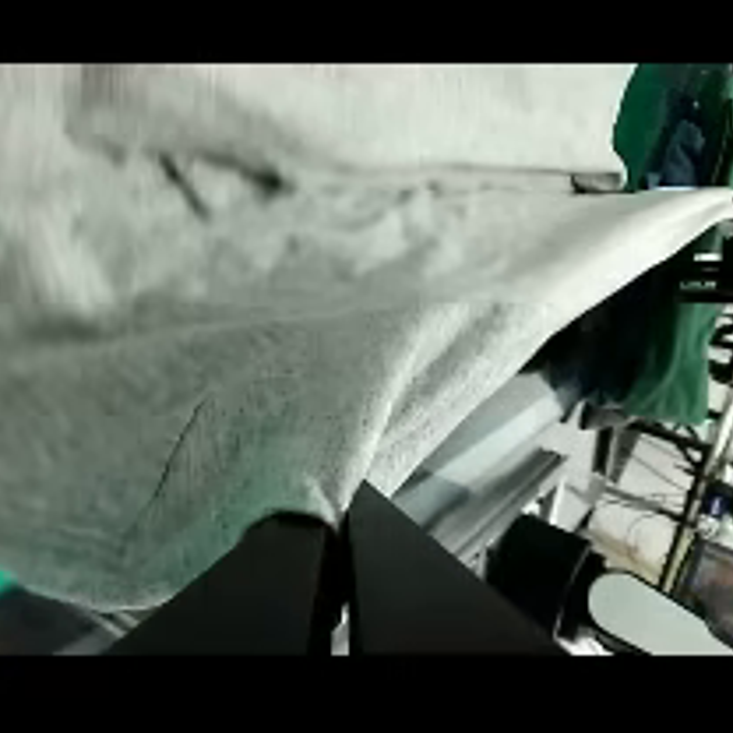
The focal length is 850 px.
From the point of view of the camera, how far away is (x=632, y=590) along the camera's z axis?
2.255ft

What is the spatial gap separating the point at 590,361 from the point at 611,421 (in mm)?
92

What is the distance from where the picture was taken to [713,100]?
2.745 ft

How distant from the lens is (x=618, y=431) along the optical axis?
1175 millimetres

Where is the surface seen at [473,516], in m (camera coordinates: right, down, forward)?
(0.093, 0.130, 0.737)

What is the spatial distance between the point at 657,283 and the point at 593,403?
150mm

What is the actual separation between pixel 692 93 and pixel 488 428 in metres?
0.410

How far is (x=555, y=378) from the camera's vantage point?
2.757ft

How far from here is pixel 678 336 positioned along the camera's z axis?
0.827 metres

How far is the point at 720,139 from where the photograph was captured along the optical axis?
0.819 m

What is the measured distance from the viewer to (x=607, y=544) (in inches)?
138.95

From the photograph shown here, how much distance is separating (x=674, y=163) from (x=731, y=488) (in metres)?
2.077

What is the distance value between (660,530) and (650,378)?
2.735m

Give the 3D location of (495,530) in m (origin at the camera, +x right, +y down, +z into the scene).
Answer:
(0.113, 0.144, 0.746)

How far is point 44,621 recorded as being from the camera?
0.334 meters

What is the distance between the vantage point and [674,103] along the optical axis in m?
0.831

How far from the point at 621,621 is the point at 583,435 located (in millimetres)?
376

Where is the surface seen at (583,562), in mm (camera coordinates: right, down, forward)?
(186, 169, 734)
